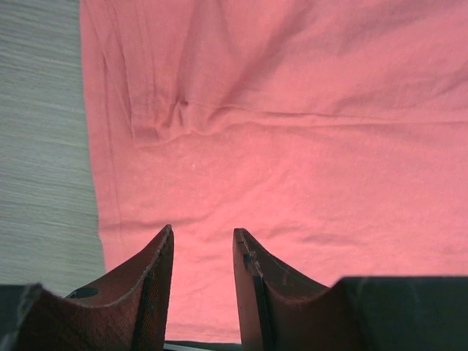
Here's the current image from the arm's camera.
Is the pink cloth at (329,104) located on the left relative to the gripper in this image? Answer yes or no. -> no
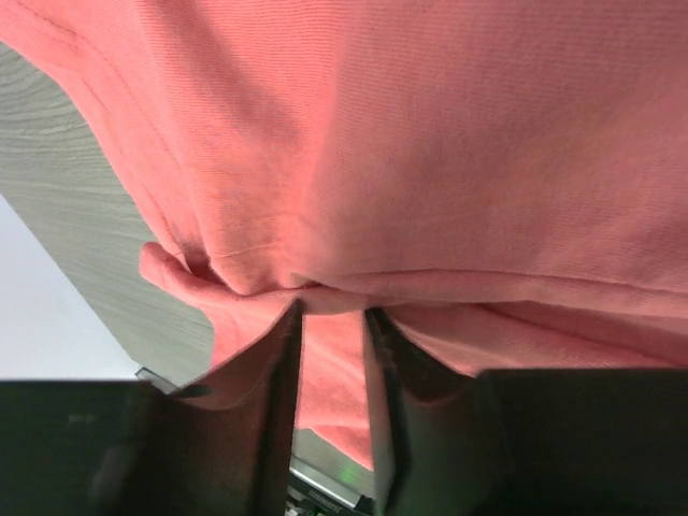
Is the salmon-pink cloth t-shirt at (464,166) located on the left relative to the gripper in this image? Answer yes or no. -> no
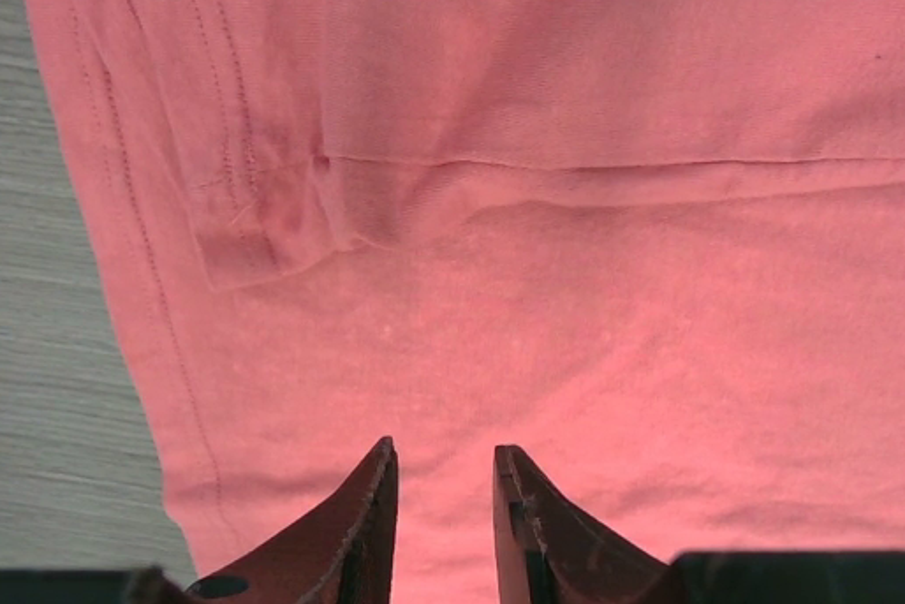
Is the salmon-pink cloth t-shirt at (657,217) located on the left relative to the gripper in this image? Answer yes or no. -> no
